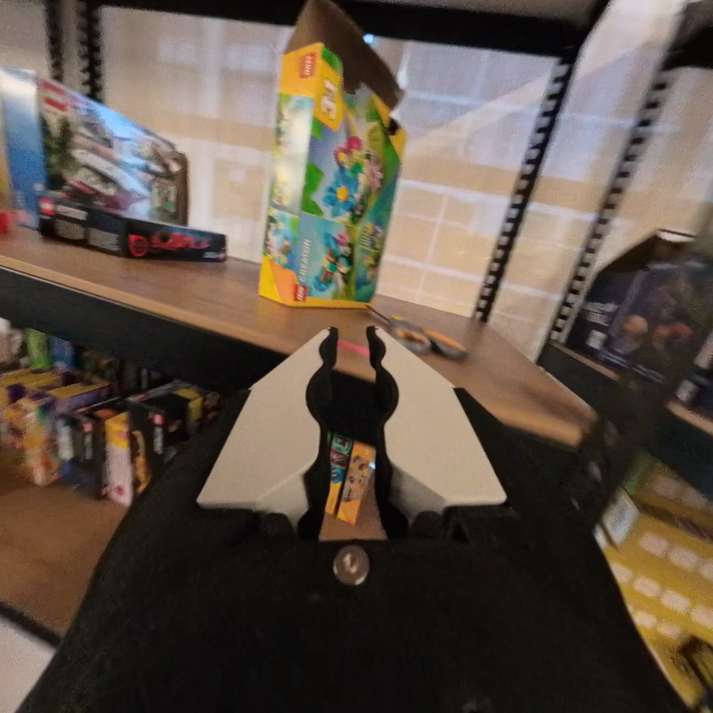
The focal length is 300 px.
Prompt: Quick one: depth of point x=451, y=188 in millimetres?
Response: 707

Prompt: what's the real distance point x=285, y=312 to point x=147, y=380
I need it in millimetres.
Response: 612

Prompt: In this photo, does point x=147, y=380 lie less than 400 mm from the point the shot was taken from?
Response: No

